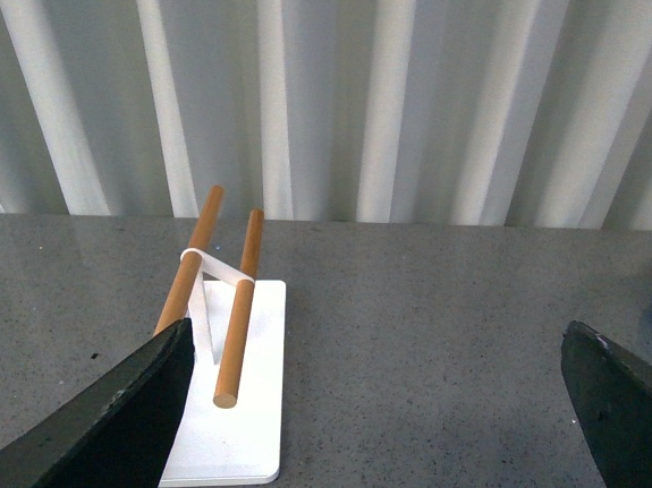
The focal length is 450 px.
<question>Find how much the white stand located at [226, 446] is above or below the end effector axis, per the wrist camera. Roughly is fine. Tell me briefly.</question>
<answer>Estimate: 26 cm down.</answer>
<question>How far across, left or right, is the white stand from the jaws? Roughly is fine. Answer in a sentence.</question>
<answer>I'd say 10 cm left.</answer>
<question>How much reach is still needed along the approach axis to get level with the white stand? Roughly is fine. Tell me briefly.</question>
<answer>16 cm forward.</answer>
